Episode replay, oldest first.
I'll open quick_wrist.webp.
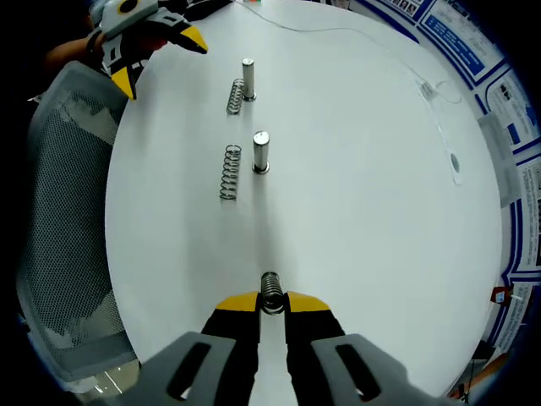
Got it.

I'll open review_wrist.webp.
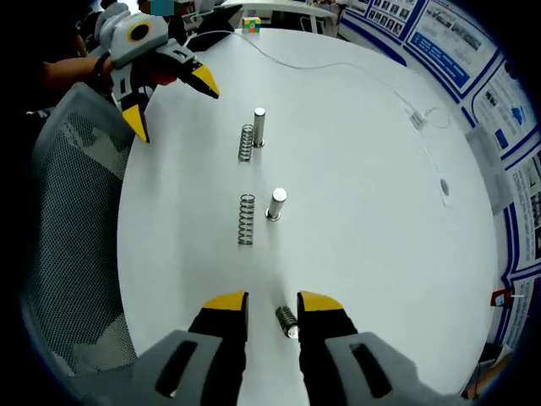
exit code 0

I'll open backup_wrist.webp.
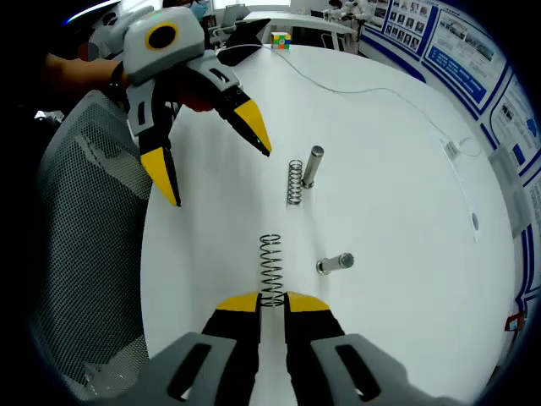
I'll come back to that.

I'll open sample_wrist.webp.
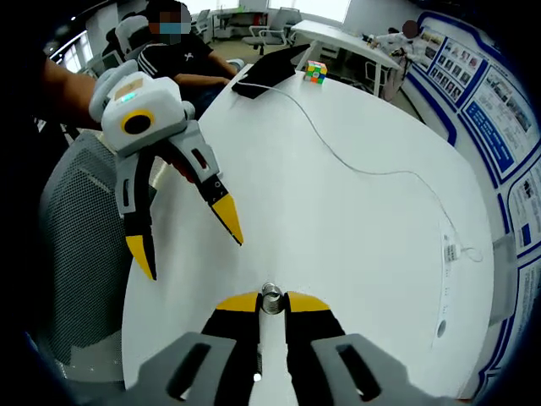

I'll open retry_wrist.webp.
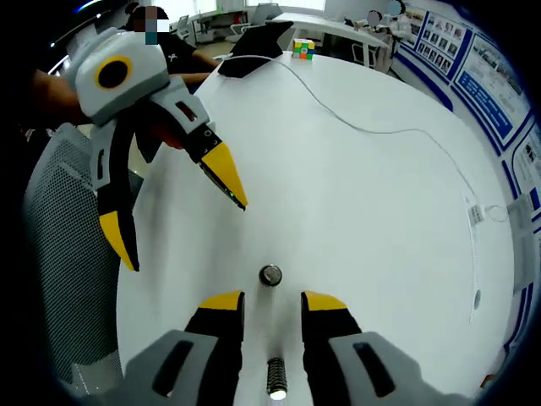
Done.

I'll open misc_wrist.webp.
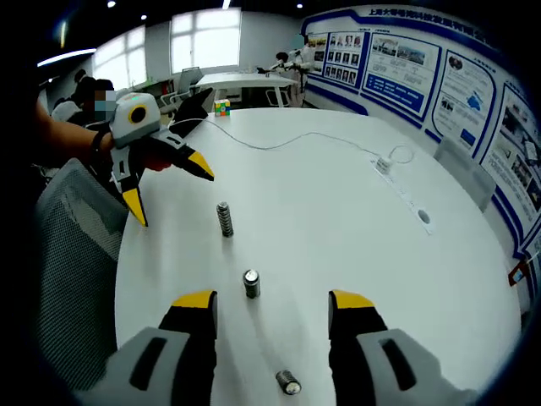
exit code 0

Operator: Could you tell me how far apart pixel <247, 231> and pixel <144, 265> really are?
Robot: about 16.0 cm
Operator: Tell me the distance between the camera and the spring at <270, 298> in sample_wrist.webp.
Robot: about 10.9 cm
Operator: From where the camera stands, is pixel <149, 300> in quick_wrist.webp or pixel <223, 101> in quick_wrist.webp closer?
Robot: pixel <149, 300> in quick_wrist.webp
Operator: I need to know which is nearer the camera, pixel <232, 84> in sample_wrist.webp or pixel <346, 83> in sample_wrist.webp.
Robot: pixel <232, 84> in sample_wrist.webp
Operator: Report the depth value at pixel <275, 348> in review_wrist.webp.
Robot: about 15.0 cm
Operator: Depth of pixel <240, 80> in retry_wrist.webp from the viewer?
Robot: about 30.0 cm
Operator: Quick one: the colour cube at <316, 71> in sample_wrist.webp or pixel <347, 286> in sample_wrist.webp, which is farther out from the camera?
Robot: the colour cube at <316, 71> in sample_wrist.webp
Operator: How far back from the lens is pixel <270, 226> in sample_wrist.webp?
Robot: about 23.7 cm
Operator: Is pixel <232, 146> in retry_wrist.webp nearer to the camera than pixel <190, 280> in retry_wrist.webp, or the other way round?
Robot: pixel <190, 280> in retry_wrist.webp
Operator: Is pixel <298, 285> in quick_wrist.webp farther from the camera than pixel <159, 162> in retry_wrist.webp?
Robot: nope
